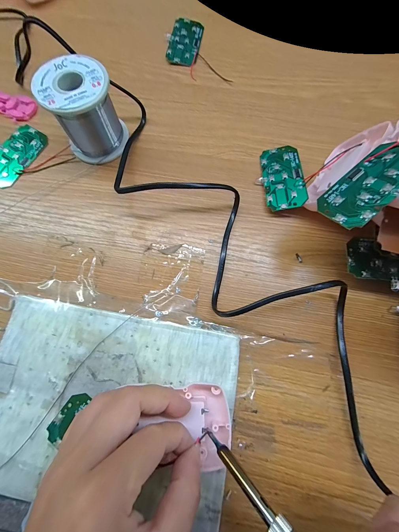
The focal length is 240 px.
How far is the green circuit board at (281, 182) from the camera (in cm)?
23.5
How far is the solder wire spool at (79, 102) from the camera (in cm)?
22.7
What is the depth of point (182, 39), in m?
0.29
